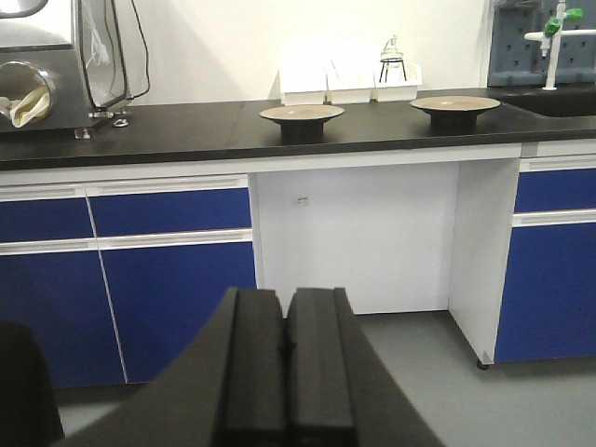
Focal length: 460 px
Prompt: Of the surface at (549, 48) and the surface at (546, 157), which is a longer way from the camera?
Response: surface at (549, 48)

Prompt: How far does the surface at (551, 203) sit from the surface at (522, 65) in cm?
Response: 78.1

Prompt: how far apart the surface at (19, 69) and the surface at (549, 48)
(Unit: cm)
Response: 164.0

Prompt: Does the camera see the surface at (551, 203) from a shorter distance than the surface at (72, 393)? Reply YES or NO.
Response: YES.

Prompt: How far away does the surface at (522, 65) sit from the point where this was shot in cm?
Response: 172.1

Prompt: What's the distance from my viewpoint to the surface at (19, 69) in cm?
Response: 116.5

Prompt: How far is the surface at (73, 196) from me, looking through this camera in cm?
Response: 111.9

